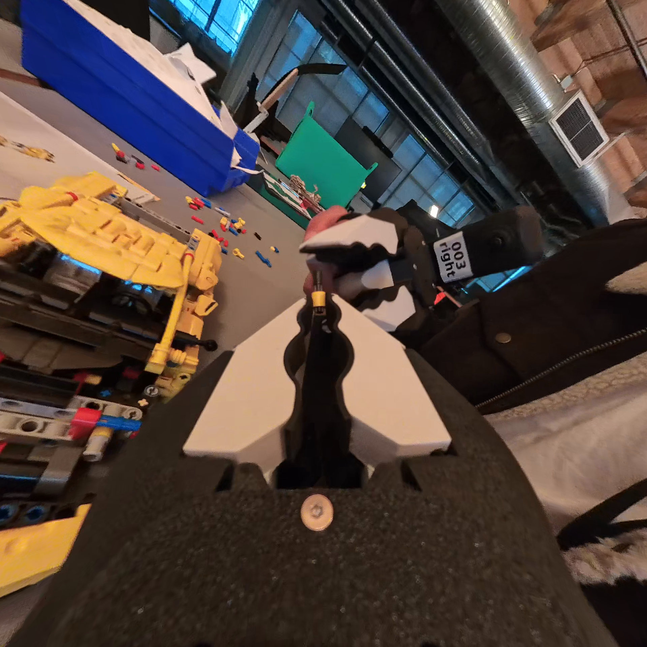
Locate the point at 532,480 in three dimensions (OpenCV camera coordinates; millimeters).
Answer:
(183, 138, 237)

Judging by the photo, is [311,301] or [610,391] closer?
[311,301]

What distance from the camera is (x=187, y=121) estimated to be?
0.388 m

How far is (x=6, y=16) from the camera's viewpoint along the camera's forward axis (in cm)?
206.2

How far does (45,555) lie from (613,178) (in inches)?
196.56

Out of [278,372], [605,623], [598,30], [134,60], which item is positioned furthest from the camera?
[598,30]

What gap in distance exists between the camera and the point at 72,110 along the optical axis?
36.8 centimetres

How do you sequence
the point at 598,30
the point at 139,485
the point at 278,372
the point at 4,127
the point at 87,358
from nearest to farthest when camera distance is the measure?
the point at 139,485 → the point at 278,372 → the point at 87,358 → the point at 4,127 → the point at 598,30

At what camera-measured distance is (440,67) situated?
414.7cm

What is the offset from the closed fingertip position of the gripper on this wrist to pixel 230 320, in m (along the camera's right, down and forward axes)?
(-0.092, 0.012, 0.117)

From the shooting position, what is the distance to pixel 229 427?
0.069m

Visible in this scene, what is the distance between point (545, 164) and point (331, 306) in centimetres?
585.3

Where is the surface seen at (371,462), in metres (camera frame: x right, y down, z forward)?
(0.013, 0.036, 0.071)

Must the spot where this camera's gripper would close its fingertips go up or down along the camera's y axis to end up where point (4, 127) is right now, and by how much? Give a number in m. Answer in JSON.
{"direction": "up", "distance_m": 0.169}

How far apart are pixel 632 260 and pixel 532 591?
0.352 meters

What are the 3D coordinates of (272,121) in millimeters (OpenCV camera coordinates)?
(-668, -2658, 3577)

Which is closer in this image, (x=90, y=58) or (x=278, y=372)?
(x=278, y=372)

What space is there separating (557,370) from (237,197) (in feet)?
1.937

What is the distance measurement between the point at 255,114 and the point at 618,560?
357.8 cm

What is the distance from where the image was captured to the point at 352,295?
23.5 cm

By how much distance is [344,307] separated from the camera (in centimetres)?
12.0

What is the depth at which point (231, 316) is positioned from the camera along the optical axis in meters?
0.276

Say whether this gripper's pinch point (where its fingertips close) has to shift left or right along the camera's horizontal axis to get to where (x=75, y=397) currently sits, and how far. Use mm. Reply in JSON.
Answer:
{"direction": "left", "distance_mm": 109}

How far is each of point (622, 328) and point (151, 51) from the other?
74.1cm

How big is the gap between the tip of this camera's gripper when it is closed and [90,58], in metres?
0.492

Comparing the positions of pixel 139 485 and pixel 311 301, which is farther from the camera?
pixel 311 301

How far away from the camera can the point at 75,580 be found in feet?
0.147
